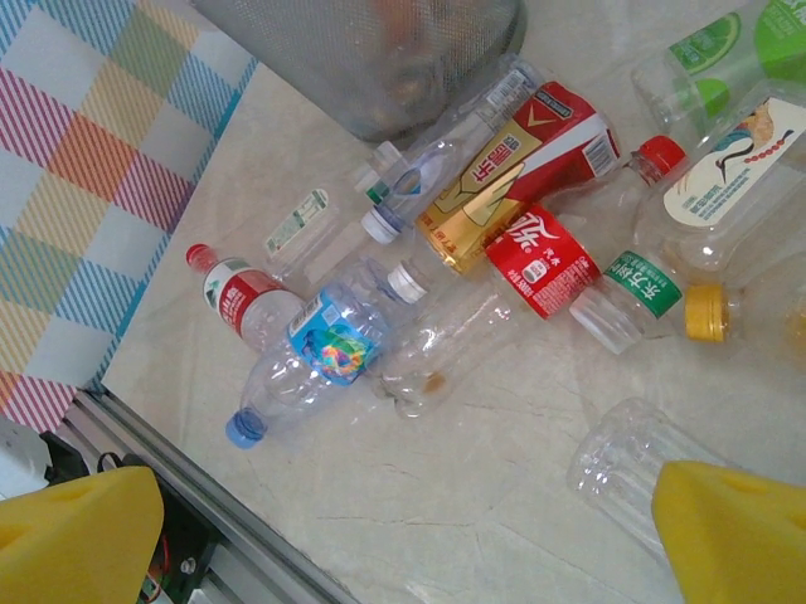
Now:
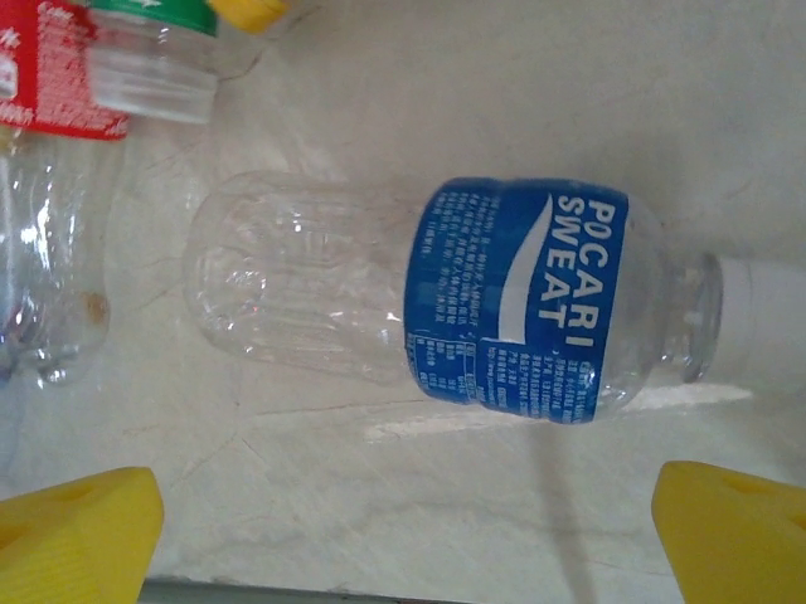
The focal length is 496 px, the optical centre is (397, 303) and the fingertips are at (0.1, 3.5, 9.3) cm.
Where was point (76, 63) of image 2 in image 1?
[570, 285]
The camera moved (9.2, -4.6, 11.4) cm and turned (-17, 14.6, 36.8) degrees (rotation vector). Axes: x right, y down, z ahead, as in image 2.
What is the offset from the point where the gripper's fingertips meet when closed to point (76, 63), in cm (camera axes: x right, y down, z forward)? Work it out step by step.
Match in image 1: (570, 285)
Lens distortion: small
Corrected for the turn = (570, 285) rotated by (17, -14.6, -36.8) degrees = (360, 79)
Shift in x = 360 - 76 = 284 px
Pixels from centre = 360 - 397 = -37 px
Depth = (focal length * move right - pixels from centre * move ahead) / shift = (496 * 9.2 - (-37) * 11.4) / 284 = (4563.2 - (-421.8)) / 284 = 4985 / 284 = 17.6 cm
Right of the camera ~ -11.6 cm
Down from the camera ~ -8.6 cm
Offset = (right, down, depth) - fingertips = (-11.6, -8.6, 17.6) - (0.1, 3.5, 9.3) = (-11.7, -12.1, 8.3) cm
Between the fingers? no
